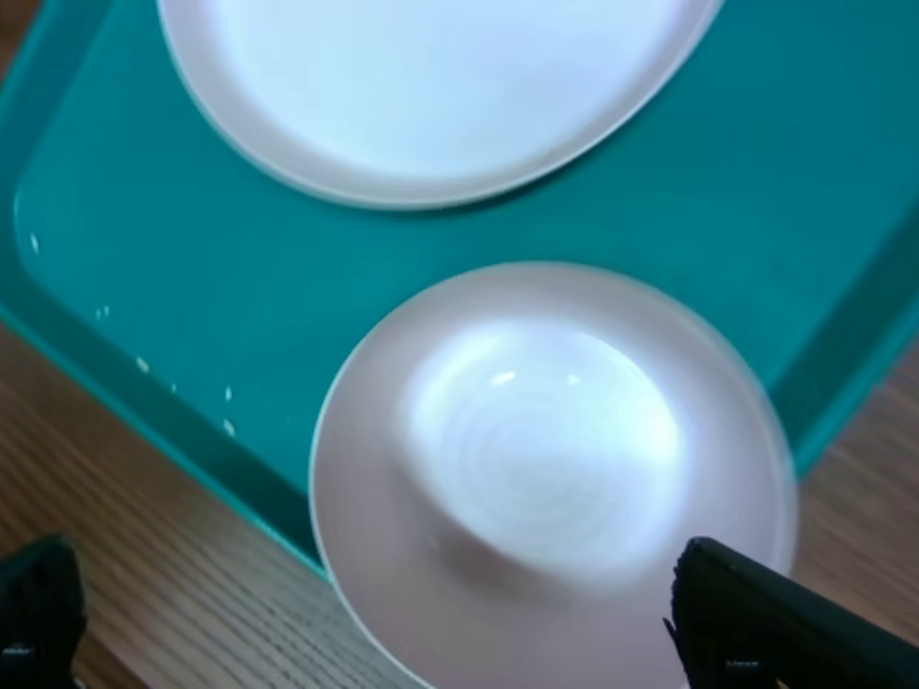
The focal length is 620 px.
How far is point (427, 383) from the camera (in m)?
0.20
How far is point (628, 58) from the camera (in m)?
0.20
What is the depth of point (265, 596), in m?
0.23
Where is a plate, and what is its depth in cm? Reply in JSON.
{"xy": [548, 439], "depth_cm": 20.1}
